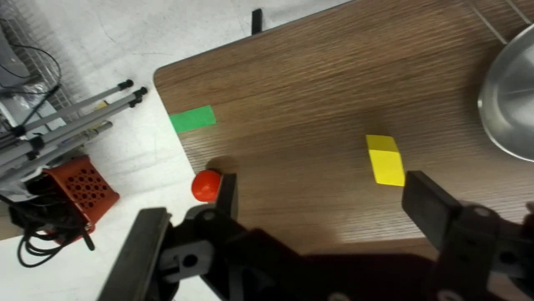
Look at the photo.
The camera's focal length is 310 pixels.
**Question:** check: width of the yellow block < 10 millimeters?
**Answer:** Nope.

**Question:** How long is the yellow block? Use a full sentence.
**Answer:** The estimate for the length of the yellow block is 55 millimeters.

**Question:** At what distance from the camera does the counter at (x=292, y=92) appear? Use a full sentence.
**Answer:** Seen from the camera, the counter lies at a depth of 335 millimeters.

